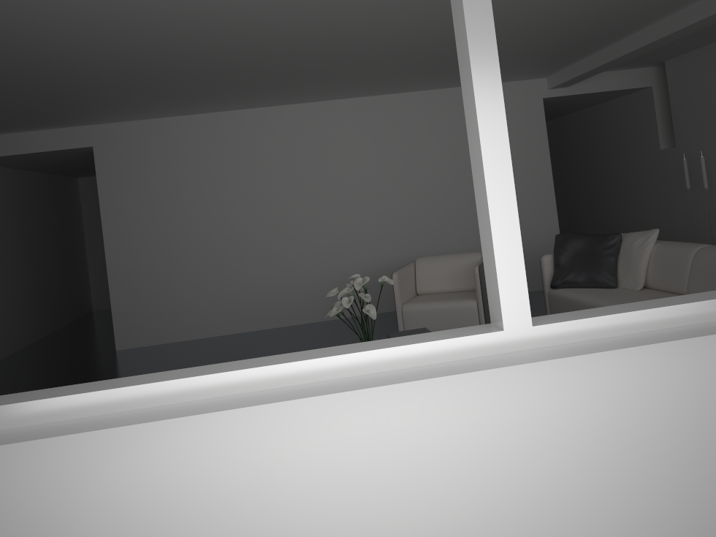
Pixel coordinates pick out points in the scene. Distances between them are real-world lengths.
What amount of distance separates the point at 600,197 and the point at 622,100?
5.22ft

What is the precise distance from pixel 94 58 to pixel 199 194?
9.82 feet

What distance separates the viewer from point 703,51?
6.62 meters

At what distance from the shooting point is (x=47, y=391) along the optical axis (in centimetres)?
172

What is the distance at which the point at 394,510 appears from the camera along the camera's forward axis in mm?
2099

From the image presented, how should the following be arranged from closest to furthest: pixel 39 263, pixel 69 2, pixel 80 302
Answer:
pixel 69 2
pixel 39 263
pixel 80 302

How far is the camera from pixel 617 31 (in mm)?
5373

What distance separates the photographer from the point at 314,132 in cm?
724

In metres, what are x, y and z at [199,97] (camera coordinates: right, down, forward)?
(-1.55, -1.66, 6.10)

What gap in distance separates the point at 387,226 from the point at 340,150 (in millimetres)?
1034

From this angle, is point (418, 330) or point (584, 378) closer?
point (584, 378)

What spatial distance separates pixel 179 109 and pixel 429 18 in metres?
3.37

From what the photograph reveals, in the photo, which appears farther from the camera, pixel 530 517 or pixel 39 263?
pixel 39 263

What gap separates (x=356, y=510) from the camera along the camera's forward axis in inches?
82.2

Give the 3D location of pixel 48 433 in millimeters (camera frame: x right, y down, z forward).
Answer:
(-723, 382, 1563)

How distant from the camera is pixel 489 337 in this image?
69.1 inches

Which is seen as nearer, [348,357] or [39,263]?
[348,357]

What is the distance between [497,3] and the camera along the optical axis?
13.3ft

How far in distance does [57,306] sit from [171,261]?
3232 millimetres

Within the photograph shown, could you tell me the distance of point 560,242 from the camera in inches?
217

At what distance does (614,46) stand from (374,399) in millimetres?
5168

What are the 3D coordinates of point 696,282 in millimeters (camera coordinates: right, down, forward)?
(2337, 92, 4489)

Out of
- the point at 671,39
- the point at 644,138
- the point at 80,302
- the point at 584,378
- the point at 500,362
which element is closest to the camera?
the point at 500,362
